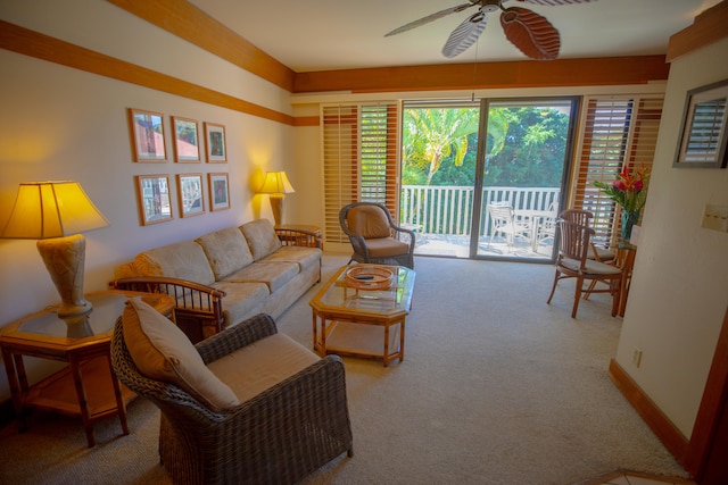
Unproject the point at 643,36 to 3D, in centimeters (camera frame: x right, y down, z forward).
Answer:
(289, -213, 354)

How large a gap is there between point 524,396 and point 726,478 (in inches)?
34.5

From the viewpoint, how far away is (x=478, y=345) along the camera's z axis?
277cm

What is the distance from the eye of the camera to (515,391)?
2.22 meters

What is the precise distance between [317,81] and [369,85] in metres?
0.78

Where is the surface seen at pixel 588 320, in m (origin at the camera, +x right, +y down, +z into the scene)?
(2.13, 0.74, 3.25)

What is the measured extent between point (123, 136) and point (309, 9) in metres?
1.89

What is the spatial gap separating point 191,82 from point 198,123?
35cm

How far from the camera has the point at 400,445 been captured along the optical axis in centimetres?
178

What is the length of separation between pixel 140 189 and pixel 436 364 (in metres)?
2.58

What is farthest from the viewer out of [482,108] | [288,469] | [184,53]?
[482,108]

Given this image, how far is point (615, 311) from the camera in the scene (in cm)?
337

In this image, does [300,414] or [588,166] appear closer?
[300,414]

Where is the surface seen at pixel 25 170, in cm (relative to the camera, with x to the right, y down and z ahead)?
(-187, -40, 189)

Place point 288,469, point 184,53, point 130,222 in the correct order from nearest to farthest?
point 288,469, point 130,222, point 184,53

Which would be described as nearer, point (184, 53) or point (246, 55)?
point (184, 53)

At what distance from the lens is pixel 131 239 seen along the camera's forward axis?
101 inches

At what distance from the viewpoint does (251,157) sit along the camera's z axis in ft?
13.8

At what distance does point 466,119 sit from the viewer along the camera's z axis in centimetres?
577

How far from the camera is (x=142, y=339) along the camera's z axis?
117cm

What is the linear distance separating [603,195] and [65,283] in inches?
219

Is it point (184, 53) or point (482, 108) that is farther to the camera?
point (482, 108)

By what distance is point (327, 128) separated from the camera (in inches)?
203
